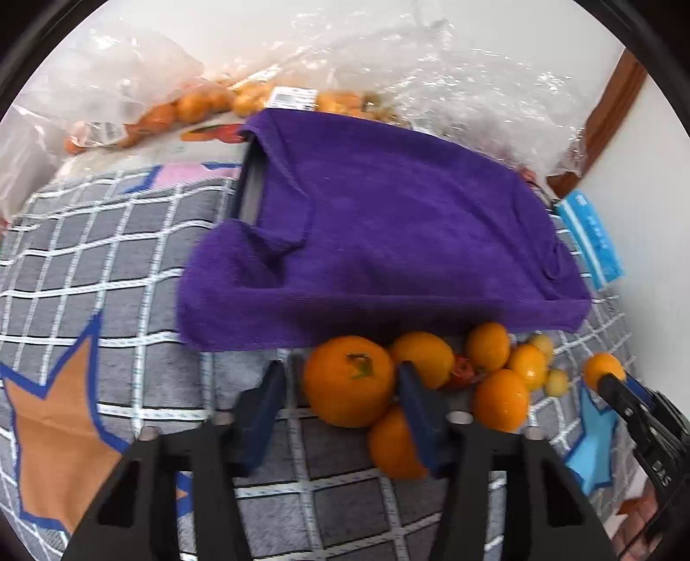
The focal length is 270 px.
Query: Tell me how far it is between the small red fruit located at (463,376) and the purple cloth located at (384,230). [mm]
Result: About 114 mm
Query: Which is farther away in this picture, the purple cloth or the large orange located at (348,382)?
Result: The purple cloth
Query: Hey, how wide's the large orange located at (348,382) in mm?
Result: About 39 mm
